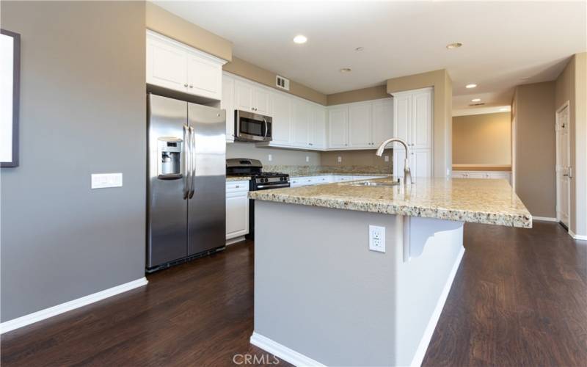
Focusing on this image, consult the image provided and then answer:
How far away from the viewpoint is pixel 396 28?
10.7 ft

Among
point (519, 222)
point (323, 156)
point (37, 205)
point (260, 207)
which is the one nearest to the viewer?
point (519, 222)

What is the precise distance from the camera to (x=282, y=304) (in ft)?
5.19

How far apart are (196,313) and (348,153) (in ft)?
16.3

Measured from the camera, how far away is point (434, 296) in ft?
6.33

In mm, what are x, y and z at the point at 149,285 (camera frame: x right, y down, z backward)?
(-1224, 863, -2543)

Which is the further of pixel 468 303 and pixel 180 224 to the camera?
pixel 180 224

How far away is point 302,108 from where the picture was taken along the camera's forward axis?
5.55m

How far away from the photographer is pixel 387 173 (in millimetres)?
5824

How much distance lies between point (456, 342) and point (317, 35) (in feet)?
10.4

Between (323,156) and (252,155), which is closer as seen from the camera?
(252,155)

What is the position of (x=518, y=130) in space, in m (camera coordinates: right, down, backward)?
(4.26, -1.01, -5.67)

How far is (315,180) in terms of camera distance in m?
5.54

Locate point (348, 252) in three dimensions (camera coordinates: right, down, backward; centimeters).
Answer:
(25, 31, -134)

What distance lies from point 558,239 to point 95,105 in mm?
5574

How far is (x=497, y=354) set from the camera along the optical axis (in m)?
1.62

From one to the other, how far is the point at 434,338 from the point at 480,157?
29.2 feet

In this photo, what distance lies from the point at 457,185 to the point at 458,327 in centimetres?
94

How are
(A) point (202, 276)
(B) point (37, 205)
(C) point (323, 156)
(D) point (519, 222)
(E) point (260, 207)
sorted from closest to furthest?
(D) point (519, 222), (E) point (260, 207), (B) point (37, 205), (A) point (202, 276), (C) point (323, 156)

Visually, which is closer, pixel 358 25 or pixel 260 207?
pixel 260 207

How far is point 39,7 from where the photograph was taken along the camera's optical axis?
6.40 feet

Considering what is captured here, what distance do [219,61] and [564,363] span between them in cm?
379

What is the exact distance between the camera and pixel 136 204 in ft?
8.21
